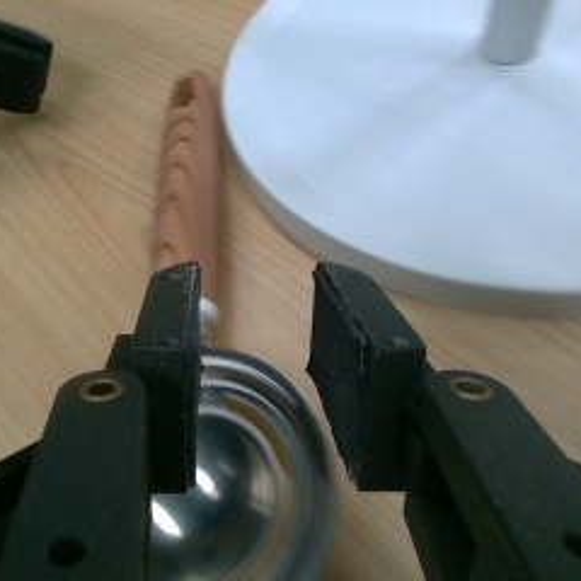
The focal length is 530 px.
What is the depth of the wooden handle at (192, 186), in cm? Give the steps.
Actual size ≈ 1.9 cm
Edges: (158, 185), (216, 188)
Size in the image = √((216 - 158)² + (188 - 185)²) = 58 px
Distance = focal length · actual size / size in the image = 530 · 1.9 / 58 = 17.4 cm
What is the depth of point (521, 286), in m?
0.14
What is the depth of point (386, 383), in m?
0.07
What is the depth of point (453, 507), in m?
0.07
